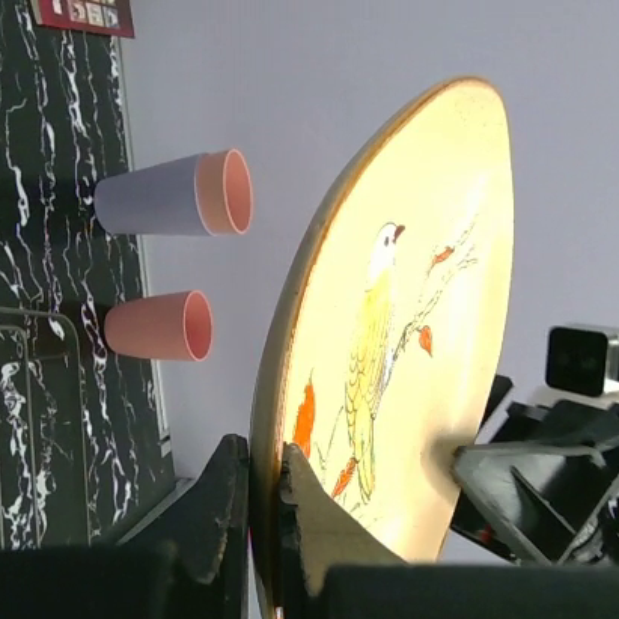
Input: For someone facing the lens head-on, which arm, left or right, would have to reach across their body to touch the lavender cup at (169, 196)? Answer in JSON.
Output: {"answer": "left"}
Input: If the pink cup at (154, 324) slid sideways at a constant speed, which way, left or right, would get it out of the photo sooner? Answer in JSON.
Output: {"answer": "left"}
